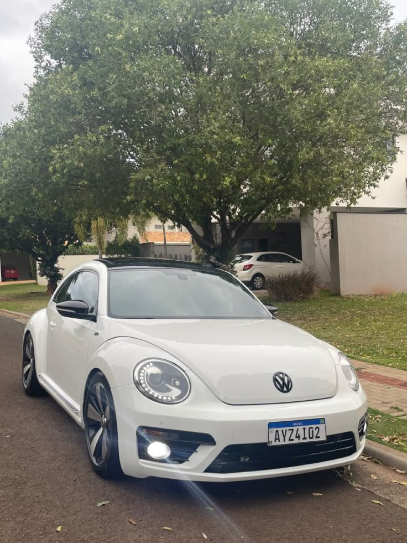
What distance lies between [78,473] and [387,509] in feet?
7.08

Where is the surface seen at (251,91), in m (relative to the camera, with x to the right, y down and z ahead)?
(1.01, -3.79, 11.81)

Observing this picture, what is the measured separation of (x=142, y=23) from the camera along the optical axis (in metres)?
11.9

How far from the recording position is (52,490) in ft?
12.5

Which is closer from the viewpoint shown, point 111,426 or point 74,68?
point 111,426

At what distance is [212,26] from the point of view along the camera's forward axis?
1166 centimetres

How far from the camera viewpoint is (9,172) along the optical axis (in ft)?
46.7

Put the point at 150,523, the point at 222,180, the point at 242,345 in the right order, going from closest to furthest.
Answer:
the point at 150,523 < the point at 242,345 < the point at 222,180

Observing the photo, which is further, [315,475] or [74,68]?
[74,68]

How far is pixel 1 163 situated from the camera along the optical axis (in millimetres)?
15898

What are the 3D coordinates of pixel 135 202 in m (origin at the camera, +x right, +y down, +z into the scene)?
(-1.73, -1.75, 14.17)

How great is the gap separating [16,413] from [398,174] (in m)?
20.7

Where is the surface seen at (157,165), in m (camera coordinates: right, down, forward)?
(-0.97, -2.21, 11.72)

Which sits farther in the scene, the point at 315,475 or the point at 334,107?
the point at 334,107

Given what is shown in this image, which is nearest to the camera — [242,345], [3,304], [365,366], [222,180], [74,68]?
[242,345]

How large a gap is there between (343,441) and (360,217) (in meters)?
15.9

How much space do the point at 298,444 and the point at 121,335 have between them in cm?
147

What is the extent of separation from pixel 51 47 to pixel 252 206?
6.93 m

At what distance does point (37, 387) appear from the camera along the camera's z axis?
20.6ft

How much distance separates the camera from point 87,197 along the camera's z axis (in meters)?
14.9

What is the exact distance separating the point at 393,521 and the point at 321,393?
861mm

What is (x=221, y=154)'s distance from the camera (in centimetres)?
1113

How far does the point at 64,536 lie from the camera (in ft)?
10.4
